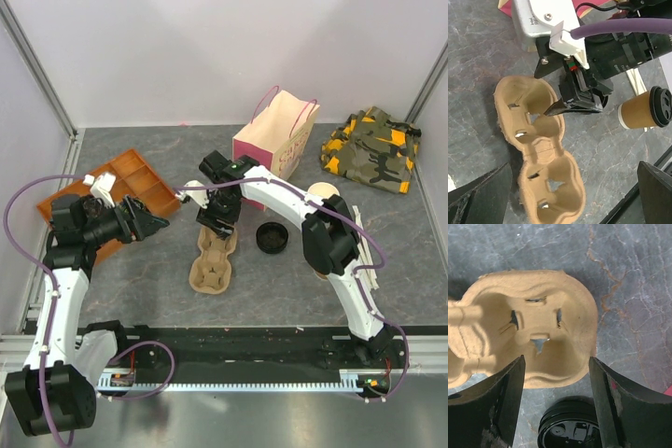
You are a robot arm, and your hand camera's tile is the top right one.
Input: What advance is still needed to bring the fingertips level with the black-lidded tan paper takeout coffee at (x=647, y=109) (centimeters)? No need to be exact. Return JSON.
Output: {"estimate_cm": 29}
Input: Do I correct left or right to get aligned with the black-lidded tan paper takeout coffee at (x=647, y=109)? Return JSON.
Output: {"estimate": "right"}
